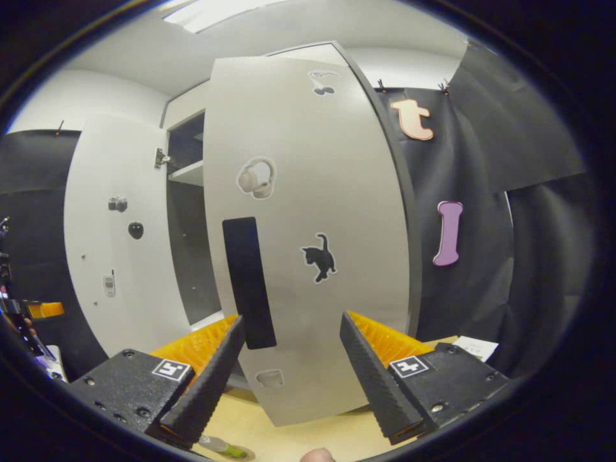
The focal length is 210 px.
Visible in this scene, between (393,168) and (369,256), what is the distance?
0.473ft

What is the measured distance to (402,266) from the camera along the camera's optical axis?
0.263m

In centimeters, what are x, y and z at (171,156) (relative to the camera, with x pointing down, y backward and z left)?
(-21.7, -40.1, 33.7)

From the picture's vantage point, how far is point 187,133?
0.437 metres

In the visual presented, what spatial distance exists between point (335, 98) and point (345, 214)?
21.4 cm

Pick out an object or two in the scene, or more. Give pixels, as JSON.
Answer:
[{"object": "dark vertical handle", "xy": [248, 282]}, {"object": "black cat sticker", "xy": [320, 256]}]

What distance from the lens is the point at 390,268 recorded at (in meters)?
0.263

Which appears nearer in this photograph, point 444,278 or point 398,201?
point 398,201

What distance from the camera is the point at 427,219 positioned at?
0.716 metres

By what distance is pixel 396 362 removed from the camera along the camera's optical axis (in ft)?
0.234

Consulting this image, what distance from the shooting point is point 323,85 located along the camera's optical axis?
261 mm

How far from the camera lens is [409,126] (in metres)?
0.714

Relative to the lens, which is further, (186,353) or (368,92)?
(368,92)

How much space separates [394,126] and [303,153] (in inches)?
28.80

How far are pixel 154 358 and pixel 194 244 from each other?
479 mm

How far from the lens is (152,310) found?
0.301 meters

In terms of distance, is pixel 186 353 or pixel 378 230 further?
pixel 378 230

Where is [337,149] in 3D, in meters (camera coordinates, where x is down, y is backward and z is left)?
(-0.125, -0.260, -0.043)
